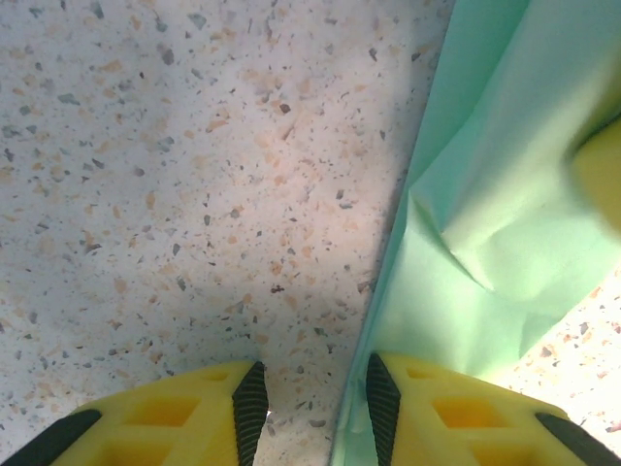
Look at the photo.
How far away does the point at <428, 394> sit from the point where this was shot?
6.8cm

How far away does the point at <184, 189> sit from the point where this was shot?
8.5cm

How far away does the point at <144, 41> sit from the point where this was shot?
8.0cm

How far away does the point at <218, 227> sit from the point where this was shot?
8.6cm

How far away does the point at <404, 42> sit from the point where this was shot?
8.0cm

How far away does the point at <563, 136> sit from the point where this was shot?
6.3cm

